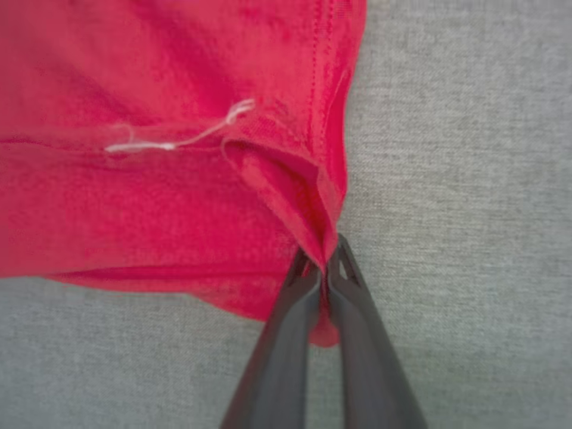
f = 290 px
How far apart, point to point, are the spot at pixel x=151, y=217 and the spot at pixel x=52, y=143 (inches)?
approx 2.0 in
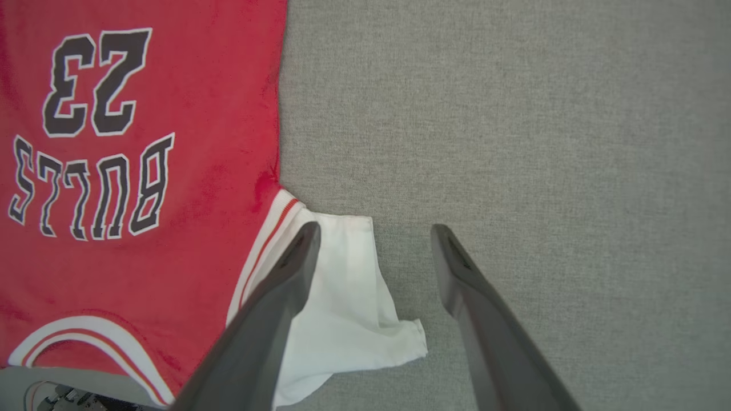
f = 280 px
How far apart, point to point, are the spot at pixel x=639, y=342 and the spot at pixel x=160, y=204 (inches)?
approx 13.1 in
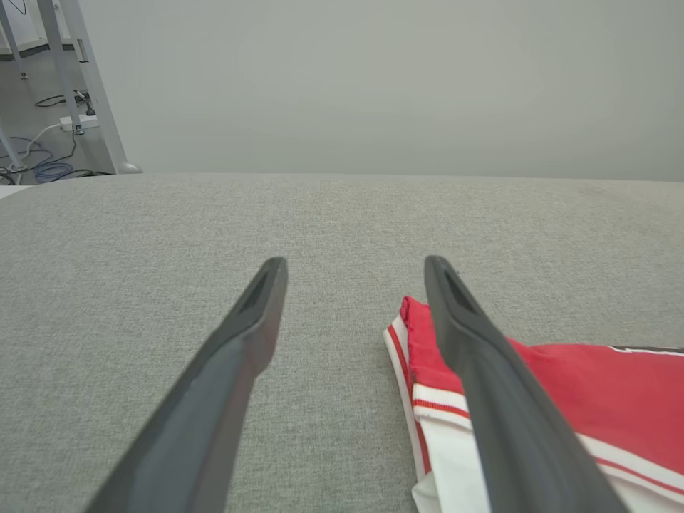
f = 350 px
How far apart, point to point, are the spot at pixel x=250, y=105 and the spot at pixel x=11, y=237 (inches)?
approx 15.9 in
